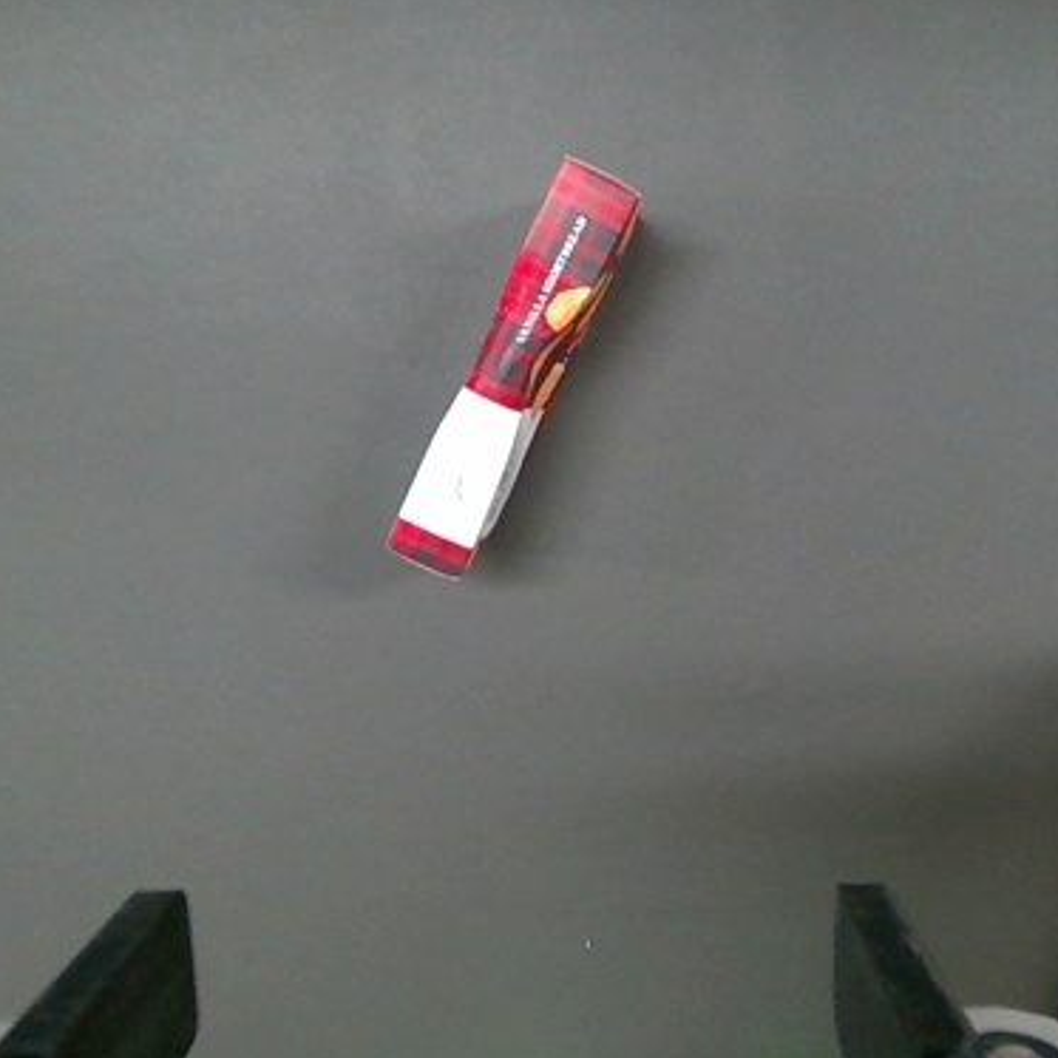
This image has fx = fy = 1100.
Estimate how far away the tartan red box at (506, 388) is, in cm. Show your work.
Actual size ≈ 20.9 cm
Endpoints: (423, 566), (607, 177)
Apparent size = √((607 - 423)² + (566 - 177)²) = 430 px
Distance = focal length · actual size / apparent size = 1100 · 20.9 / 430 = 53.5 cm
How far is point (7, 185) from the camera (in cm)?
61.7
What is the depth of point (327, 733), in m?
0.671
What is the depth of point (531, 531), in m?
0.648
